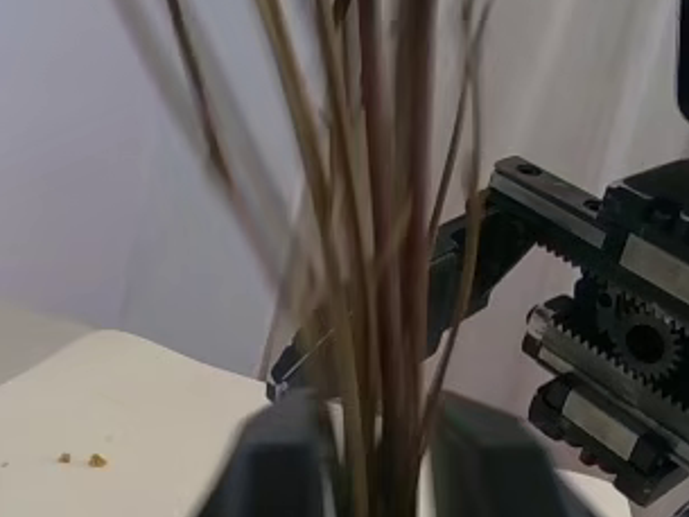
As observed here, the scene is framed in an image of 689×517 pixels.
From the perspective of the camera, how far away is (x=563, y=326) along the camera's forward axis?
0.686 ft

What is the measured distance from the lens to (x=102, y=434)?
518mm

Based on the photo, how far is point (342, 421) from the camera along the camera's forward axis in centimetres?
9.1

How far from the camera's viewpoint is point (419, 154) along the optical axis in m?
0.09

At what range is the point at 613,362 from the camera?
19.8 centimetres

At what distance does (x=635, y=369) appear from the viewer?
19.5cm

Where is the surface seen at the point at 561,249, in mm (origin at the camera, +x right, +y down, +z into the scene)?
(47, -2, 199)

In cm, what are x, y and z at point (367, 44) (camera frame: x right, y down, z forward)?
(0.2, -1.9, 8.1)

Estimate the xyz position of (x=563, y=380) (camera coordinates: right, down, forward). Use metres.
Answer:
(0.051, 0.029, 0.209)

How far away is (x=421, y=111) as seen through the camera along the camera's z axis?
8.8cm

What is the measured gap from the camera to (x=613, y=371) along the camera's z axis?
0.20 m

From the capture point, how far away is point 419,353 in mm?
92
